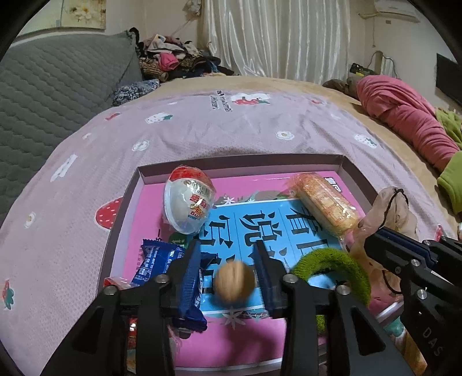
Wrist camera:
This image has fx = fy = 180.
<question>Of the cracker pack at (x=327, y=202) and the shallow box at (x=240, y=165), which one is farther from the camera?
(A) the shallow box (B) the cracker pack</question>
<answer>(A) the shallow box</answer>
<question>Of the toy egg at (x=189, y=202) and the blurred walnut at (x=235, y=281), which one is farther from the camera?
(A) the toy egg (B) the blurred walnut</question>
<answer>(A) the toy egg</answer>
<question>Of the blue snack wrapper at (x=161, y=260) and the purple strawberry-print blanket at (x=202, y=121), which one is farther from the camera?
(A) the blue snack wrapper (B) the purple strawberry-print blanket</question>
<answer>(B) the purple strawberry-print blanket</answer>
<question>I'd like to know the width of the toy egg at (x=189, y=202).
(A) 4.8 cm (B) 1.5 cm (C) 2.7 cm (D) 8.3 cm</question>
<answer>(A) 4.8 cm</answer>
